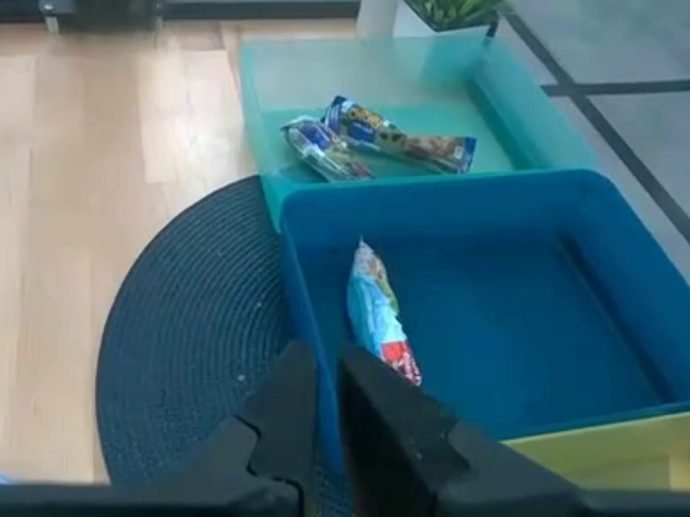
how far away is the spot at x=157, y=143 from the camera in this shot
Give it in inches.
20 inches
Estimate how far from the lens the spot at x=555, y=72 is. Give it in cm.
265 centimetres
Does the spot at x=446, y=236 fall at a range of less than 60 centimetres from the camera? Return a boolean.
True
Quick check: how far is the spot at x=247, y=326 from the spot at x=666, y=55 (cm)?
314 centimetres
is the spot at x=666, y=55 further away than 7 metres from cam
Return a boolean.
False
